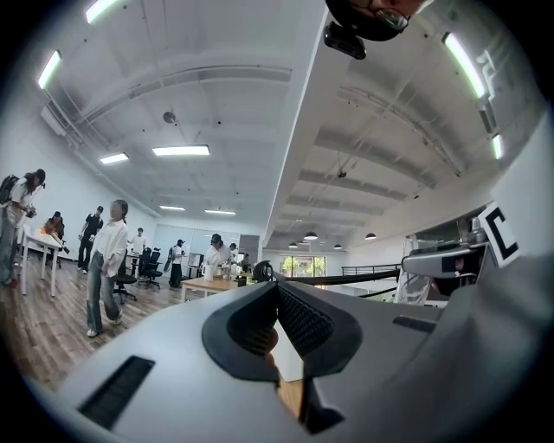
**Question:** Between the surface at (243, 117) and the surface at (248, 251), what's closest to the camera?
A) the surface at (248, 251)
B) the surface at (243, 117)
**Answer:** B) the surface at (243, 117)

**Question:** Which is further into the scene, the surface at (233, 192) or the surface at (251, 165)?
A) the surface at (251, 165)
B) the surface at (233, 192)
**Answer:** B) the surface at (233, 192)

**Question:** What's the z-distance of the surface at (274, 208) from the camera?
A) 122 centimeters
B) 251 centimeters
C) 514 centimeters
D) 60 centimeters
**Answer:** B) 251 centimeters

